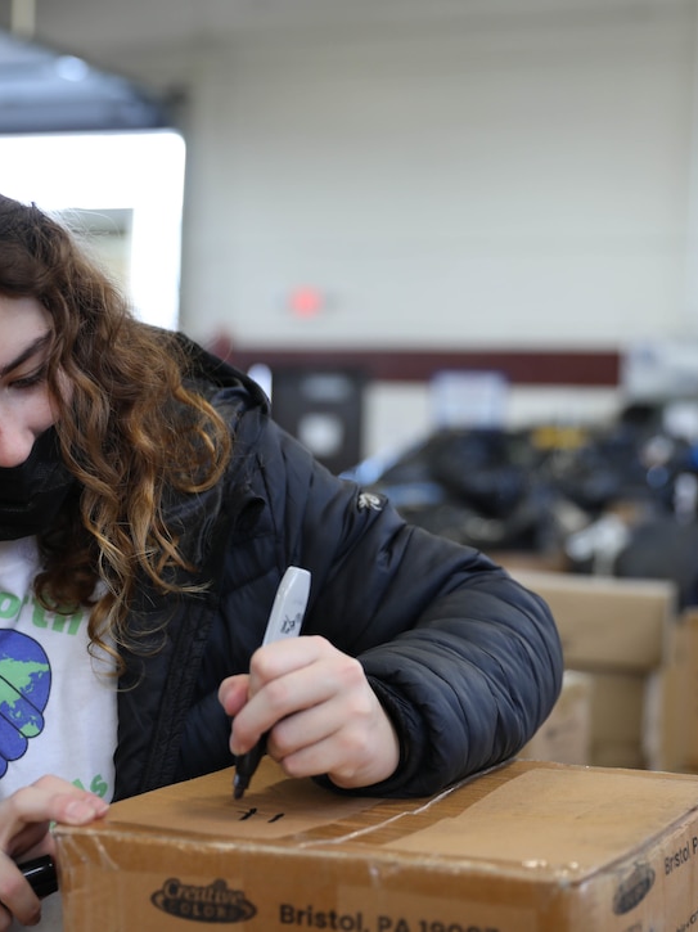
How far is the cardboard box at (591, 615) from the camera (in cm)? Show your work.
Opposite edges: (512, 577), (672, 589)
Real span ≈ 32.0 cm
Span in the image = √((672 − 512)² + (589 − 577)²) = 160 px
Focal length ≈ 1270 px
Depth = focal length × real span / span in the image = 1270 × 32.0 / 160 = 254.0 cm
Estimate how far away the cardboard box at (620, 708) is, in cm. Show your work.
Opposite edges: (616, 671), (616, 743)
Real span ≈ 14.6 cm
Span in the image = 743 − 671 = 72 px
Depth = focal length × real span / span in the image = 1270 × 14.6 / 72 = 257.5 cm
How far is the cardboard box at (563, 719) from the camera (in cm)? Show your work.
Opposite edges: (567, 670), (567, 764)
Real span ≈ 12.9 cm
Span in the image = 764 − 670 = 94 px
Depth = focal length × real span / span in the image = 1270 × 12.9 / 94 = 174.3 cm
